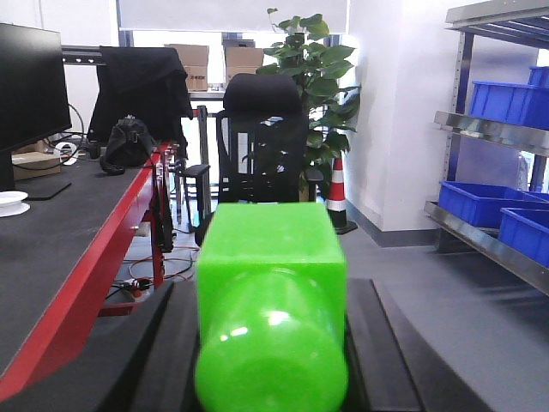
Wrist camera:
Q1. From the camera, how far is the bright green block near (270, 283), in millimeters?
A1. Maybe 83 millimeters.

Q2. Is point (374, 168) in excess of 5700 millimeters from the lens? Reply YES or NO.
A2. NO

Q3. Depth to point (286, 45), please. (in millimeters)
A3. 2766 millimeters.

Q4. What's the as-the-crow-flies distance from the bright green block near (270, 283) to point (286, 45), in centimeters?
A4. 284.7 centimeters or so.

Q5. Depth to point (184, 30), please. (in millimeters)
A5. 2991 millimeters or so.

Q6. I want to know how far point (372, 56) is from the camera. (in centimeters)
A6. Depth: 267.4 centimeters.

